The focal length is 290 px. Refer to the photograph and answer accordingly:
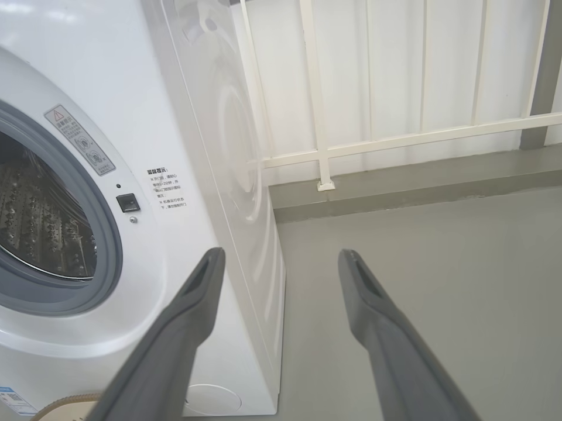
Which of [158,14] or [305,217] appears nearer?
[158,14]

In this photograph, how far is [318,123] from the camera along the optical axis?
94.8 cm

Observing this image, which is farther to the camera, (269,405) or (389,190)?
(389,190)

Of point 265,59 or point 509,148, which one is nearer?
point 265,59

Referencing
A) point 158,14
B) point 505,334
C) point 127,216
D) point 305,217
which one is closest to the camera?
point 158,14

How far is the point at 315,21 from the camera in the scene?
32.73 inches

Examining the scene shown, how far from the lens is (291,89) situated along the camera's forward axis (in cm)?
92.0

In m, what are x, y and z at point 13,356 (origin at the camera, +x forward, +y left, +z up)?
(0.436, 0.437, -0.241)

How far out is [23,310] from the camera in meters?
0.407

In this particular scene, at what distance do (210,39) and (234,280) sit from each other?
300 millimetres

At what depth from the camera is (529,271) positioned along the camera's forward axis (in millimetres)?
655

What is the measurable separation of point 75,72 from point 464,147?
3.915 ft

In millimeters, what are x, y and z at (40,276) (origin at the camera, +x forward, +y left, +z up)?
(451, 397, -109)

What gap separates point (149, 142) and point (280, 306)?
19.54 inches

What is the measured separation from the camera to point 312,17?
800 mm

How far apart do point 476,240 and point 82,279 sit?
2.994 ft

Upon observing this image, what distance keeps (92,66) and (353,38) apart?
0.827 m

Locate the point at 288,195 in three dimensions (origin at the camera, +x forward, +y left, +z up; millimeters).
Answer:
(1082, -30, 56)

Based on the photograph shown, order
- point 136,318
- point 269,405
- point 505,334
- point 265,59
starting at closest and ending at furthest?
point 136,318 < point 269,405 < point 505,334 < point 265,59

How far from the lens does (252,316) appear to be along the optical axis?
40.5 cm

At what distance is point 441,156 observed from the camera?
108.5cm

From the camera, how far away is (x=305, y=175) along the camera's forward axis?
3.634 ft

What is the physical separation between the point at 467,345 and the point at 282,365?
35.5cm
